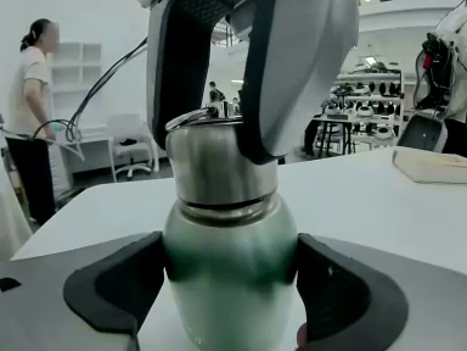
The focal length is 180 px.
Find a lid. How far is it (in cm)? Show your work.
Position in the image: (212, 171)
Edge pixels: (212, 117), (232, 203)
Size in the image = √((232 - 212)² + (203 - 117)²) = 88 px
Real size ≈ 3.0 cm
Depth = focal length · real size / size in the image = 180 · 3.0 / 88 = 6.1 cm
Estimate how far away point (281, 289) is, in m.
0.068
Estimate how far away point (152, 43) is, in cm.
8.9
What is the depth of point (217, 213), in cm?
6.2
